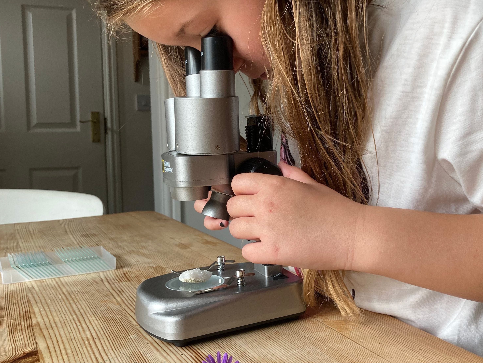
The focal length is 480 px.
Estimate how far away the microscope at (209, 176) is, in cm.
52.6
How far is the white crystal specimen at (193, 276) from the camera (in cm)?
56.9
